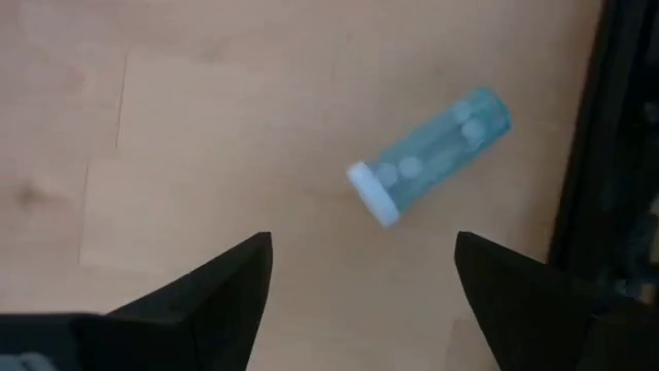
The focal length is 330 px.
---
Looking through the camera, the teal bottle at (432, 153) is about 0.141 m away.
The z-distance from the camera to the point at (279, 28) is 0.139 m.
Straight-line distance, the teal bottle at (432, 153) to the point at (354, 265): 0.059 m.
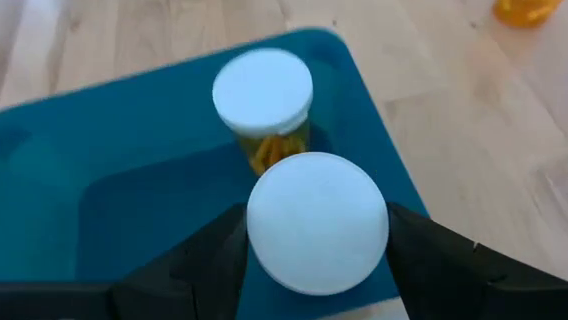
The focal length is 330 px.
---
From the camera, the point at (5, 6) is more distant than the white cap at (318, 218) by 0.212 m.
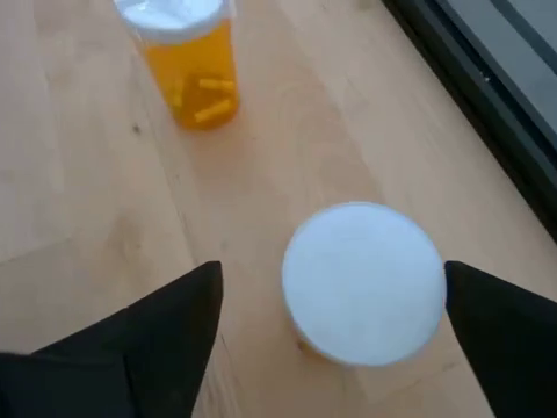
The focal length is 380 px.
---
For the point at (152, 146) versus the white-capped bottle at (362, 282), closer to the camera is the white-capped bottle at (362, 282).
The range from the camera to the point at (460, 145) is 0.193 m.
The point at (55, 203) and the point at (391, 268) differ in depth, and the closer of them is the point at (391, 268).
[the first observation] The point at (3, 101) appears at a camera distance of 0.135 m.
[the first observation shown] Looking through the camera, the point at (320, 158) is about 0.144 m away.
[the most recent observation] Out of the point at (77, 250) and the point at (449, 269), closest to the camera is the point at (449, 269).
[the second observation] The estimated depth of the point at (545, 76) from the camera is 0.210 m.
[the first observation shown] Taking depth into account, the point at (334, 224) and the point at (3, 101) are 0.145 m apart.
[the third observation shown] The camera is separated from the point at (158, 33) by 0.141 m.
